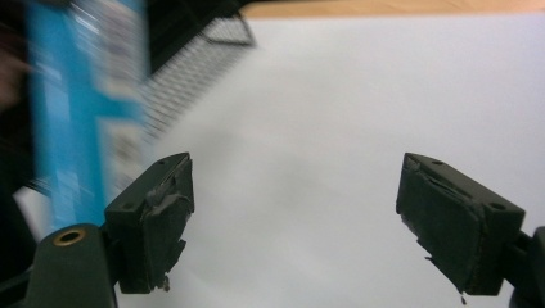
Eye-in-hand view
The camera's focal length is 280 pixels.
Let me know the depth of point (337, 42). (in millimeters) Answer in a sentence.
The camera sees point (337, 42) at a depth of 383 mm.
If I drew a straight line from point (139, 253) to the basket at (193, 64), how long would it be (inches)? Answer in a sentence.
The vector from point (139, 253) to the basket at (193, 64) has a length of 18.6 in.
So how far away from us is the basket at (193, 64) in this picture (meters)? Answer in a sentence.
The basket at (193, 64) lies at roughly 0.491 m from the camera.
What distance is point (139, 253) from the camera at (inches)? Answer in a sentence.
Point (139, 253) appears at a camera distance of 2.6 in.
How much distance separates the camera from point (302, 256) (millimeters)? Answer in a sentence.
Seen from the camera, point (302, 256) lies at a depth of 220 mm.
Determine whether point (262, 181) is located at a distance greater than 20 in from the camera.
No
